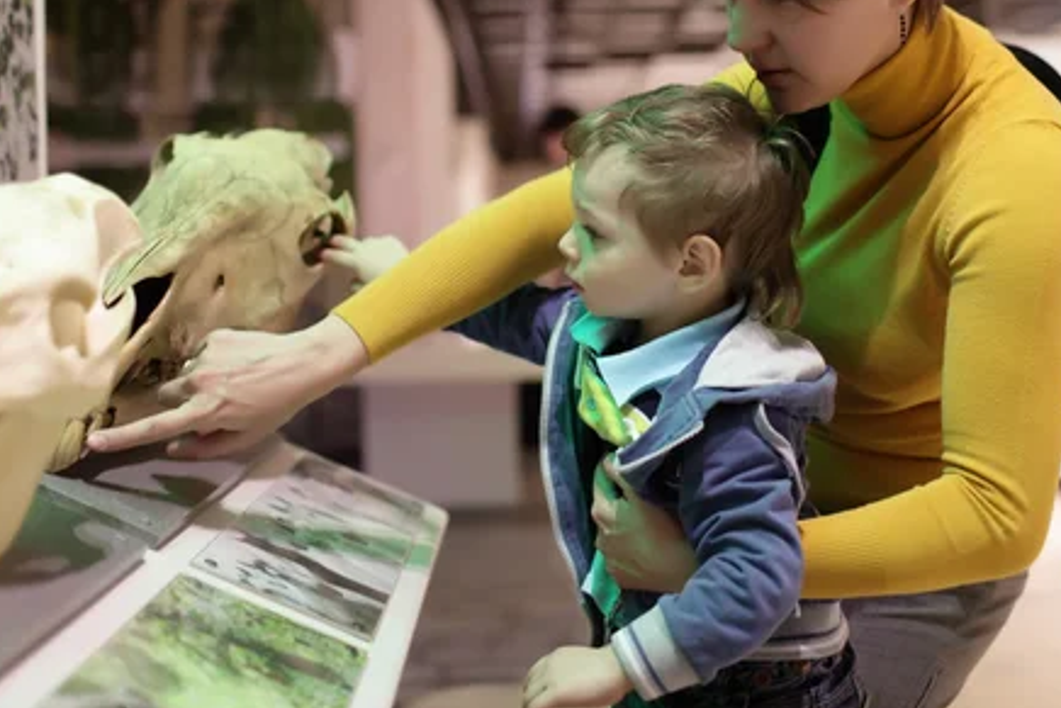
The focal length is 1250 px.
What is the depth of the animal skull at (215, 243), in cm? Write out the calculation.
Edges: (171, 136), (171, 377)
Physical size ≈ 27.9 cm
Size in the image = 377 − 136 = 241 px
Depth = focal length × physical size / size in the image = 1250 × 27.9 / 241 = 144.7 cm
